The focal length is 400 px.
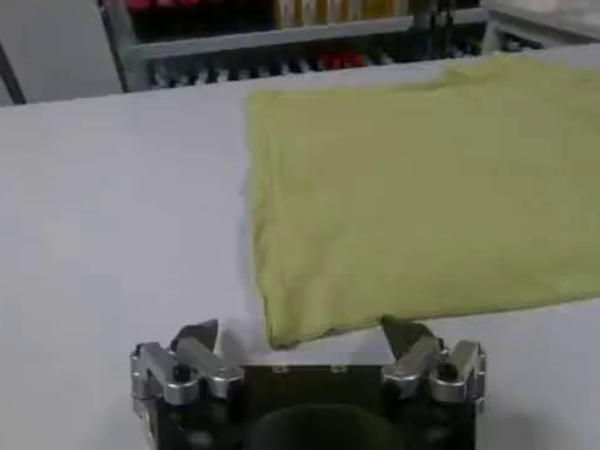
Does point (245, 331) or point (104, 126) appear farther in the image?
point (104, 126)

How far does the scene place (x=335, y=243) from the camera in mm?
294

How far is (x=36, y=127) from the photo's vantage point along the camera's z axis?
0.525 meters

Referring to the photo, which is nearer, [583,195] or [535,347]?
[535,347]

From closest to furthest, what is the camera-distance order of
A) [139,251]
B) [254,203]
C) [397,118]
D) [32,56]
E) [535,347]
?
[535,347] < [139,251] < [254,203] < [397,118] < [32,56]

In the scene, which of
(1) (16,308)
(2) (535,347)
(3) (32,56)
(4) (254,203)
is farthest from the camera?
(3) (32,56)

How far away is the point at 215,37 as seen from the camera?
1196 millimetres

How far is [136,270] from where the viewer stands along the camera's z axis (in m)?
0.284

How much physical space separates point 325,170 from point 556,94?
336 millimetres

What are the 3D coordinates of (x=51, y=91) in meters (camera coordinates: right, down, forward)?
(-1.116, -0.602, 1.749)

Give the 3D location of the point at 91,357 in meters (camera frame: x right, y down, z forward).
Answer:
(-0.120, 0.076, 0.224)

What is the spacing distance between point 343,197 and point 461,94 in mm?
288

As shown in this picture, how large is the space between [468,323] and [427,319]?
23 mm

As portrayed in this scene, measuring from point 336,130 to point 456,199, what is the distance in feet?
0.561

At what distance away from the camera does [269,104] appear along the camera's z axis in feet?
1.758

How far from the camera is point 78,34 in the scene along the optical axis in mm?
1639

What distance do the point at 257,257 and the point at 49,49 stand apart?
1878 mm

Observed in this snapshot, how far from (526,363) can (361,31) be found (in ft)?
4.121

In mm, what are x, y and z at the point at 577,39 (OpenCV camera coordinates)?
(577, -386, 874)

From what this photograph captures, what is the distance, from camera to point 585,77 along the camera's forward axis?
1.819 feet

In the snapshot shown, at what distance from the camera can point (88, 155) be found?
0.443m

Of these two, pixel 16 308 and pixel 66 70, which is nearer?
pixel 16 308

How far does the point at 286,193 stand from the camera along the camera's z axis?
0.352 m
